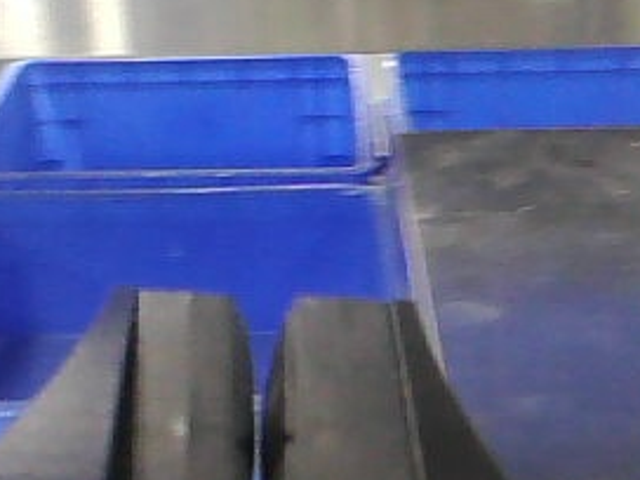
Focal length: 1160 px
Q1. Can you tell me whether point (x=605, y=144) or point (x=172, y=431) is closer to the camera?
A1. Point (x=172, y=431).

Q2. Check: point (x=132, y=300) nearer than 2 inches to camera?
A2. No.

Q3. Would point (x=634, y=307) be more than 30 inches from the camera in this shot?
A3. No.

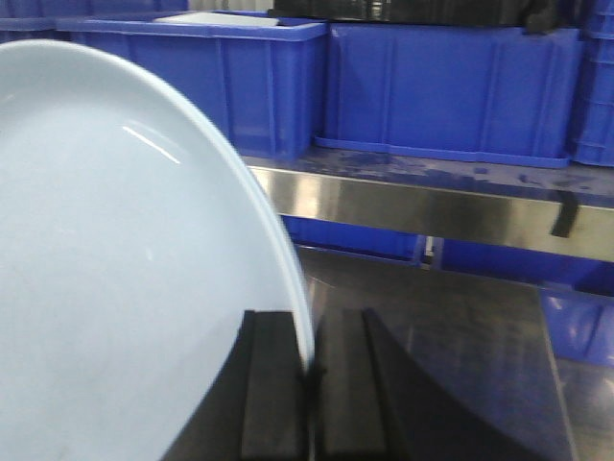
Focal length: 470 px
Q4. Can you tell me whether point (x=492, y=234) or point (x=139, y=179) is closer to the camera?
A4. Point (x=139, y=179).

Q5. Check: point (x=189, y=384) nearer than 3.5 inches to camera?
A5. No.

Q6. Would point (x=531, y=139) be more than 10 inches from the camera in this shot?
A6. Yes.

